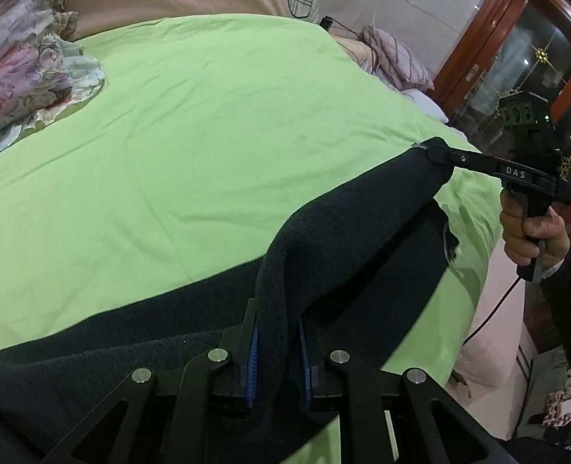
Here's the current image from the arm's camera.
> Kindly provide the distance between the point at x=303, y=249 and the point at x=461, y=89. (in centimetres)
200.7
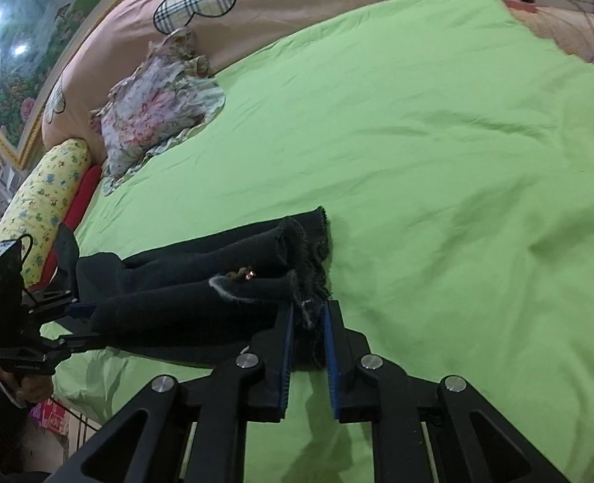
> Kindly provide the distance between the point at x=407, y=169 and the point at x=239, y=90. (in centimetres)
44.5
